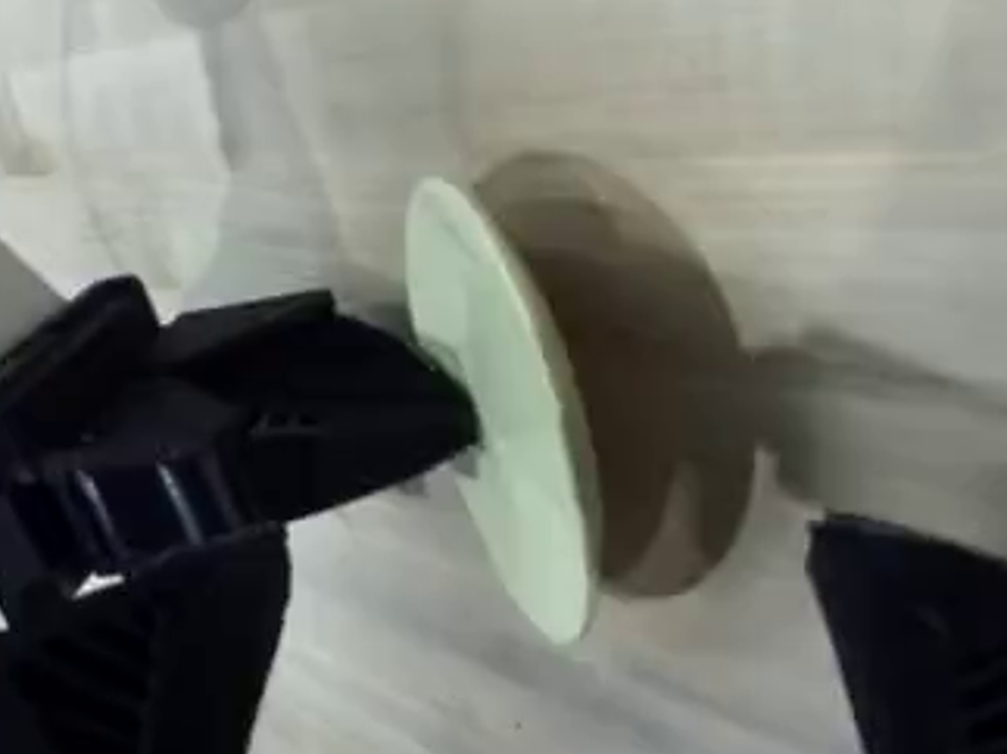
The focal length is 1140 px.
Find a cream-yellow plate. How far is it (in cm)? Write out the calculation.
Location: (547, 571)
Endpoints: (448, 185), (575, 641)
Apparent span = √((575 - 448)² + (641 - 185)²) = 473 px
Physical span ≈ 10.5 cm
Distance from the camera = focal length · physical span / apparent span = 1140 · 10.5 / 473 = 25.3 cm
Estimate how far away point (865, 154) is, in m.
0.206
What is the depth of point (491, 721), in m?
0.371
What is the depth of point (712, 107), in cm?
22.8
